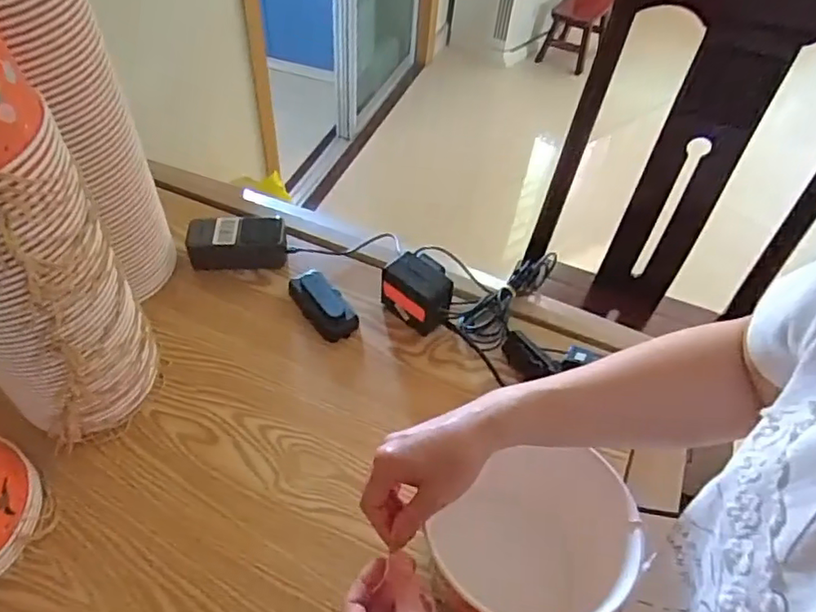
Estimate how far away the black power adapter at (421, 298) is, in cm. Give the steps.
Edges: (422, 254), (422, 335)
True span: about 9.9 cm
Span in pixels = 335 - 254 = 81 px
Focal length: about 590 px
Depth = focal length * true span / span in pixels = 590 * 9.9 / 81 = 72.1 cm
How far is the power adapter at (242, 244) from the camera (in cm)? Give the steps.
Edges: (185, 244), (286, 243)
True span: about 13.9 cm
Span in pixels = sqrt((286 - 185)^2 + (244 - 243)^2) = 101 px
Depth = focal length * true span / span in pixels = 590 * 13.9 / 101 = 81.2 cm
